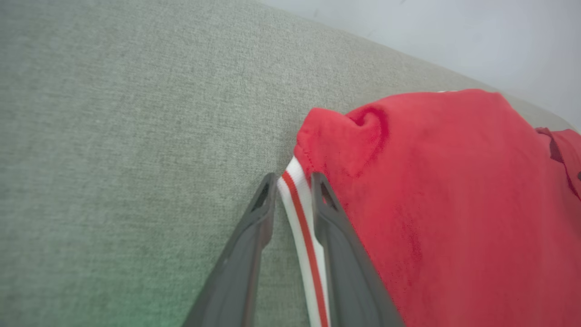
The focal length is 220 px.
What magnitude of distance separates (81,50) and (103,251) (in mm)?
112

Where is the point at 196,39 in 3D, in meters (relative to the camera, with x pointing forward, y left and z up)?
(0.147, 0.064, 0.092)

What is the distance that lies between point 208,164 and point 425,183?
125 mm

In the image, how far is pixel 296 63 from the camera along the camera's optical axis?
17.4 centimetres

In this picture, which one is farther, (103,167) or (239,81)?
(239,81)

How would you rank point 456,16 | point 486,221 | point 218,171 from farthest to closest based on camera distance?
point 456,16, point 486,221, point 218,171

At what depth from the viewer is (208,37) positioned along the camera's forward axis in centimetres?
15.2

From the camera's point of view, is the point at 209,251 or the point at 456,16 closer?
the point at 209,251

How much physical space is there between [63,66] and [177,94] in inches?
2.28

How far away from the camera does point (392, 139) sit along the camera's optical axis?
13.0cm

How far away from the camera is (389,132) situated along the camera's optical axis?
13.0 centimetres

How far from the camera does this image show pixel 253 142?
12.7 centimetres

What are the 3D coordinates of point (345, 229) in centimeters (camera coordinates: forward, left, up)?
(7.4, -1.8, -1.9)

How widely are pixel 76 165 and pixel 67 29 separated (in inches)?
3.59

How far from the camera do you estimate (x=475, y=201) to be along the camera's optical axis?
14.1 centimetres

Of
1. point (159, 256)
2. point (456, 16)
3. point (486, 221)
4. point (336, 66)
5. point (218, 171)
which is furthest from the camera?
point (456, 16)

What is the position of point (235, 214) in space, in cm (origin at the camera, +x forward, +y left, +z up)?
(10.8, 2.7, -2.0)

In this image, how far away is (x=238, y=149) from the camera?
4.81 inches

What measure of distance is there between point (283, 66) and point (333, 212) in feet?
0.423

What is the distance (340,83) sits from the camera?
0.598 feet

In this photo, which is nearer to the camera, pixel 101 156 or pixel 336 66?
pixel 101 156

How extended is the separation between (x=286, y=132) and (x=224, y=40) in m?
0.085

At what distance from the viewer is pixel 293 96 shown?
0.154 m
